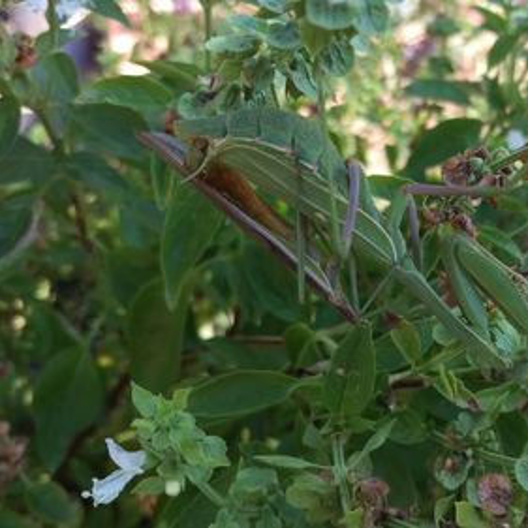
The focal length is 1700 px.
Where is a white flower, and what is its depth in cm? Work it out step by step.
Pixel: (119, 476)
Edge pixels: (94, 506), (134, 451)
Span in pixels = √((134 - 94)² + (506 - 451)²) = 68 px
Actual span ≈ 1.0 cm
Depth = focal length · actual span / span in pixels = 1700 · 1.0 / 68 = 25.0 cm
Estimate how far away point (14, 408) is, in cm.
40.0
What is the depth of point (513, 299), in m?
0.259
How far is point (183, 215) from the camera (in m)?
0.299
